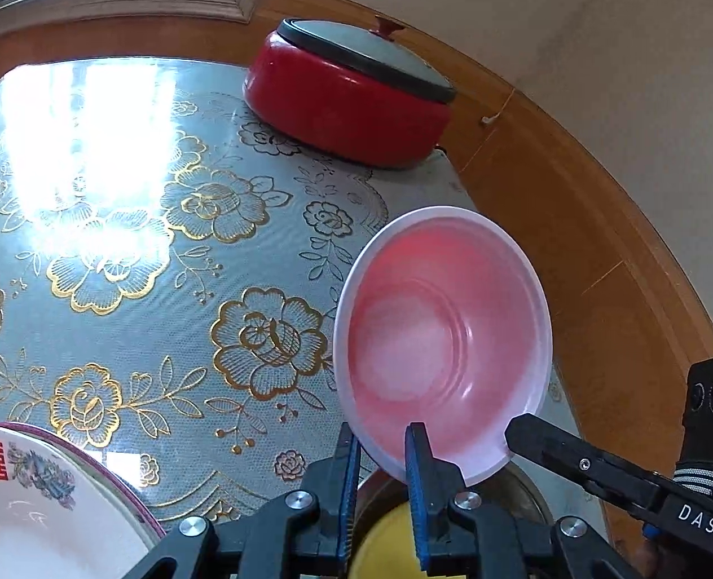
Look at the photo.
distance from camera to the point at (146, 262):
9.5 in
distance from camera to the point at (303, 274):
11.9 in
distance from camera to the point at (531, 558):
2.0 in
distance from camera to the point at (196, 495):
6.3 in
